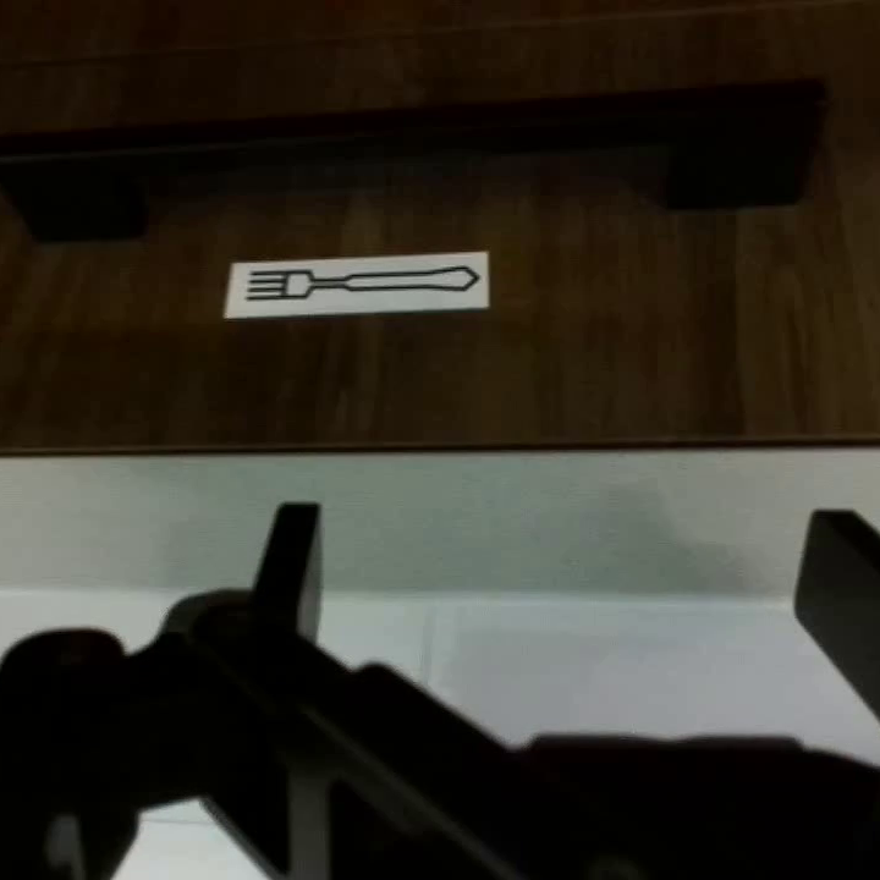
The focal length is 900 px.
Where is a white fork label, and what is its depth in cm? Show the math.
Position in the image: (356, 285)
Opposite edges: (226, 291), (489, 280)
Apparent size = √((489 − 226)² + (291 − 280)²) = 263 px
Real size ≈ 7.1 cm
Distance = focal length × real size / apparent size = 900 × 7.1 / 263 = 24.3 cm
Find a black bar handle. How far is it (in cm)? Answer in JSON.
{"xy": [408, 128], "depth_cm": 23.0}
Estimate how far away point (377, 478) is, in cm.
20.9
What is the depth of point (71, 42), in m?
0.30
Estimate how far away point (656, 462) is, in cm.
20.0
